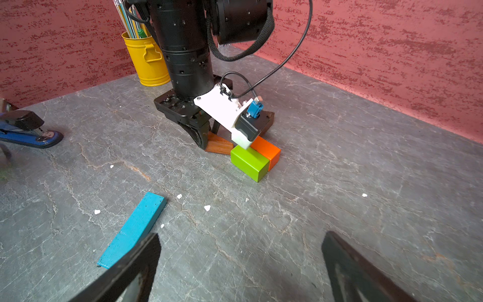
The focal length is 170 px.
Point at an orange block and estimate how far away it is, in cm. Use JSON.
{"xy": [260, 145], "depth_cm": 29.2}
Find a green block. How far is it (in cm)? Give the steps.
Position in the image: (249, 160)
Edge pixels: (233, 148), (266, 173)
Apparent size = √((266 − 233)² + (173 − 148)²) = 41 px
Real size ≈ 6.6 cm
Distance = focal length × real size ÷ apparent size = 170 × 6.6 ÷ 41 = 27.4 cm
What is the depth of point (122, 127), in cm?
36.8
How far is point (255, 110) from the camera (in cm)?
19.5
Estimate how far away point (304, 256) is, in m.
0.208
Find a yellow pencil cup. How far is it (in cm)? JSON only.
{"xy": [143, 48], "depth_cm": 42.4}
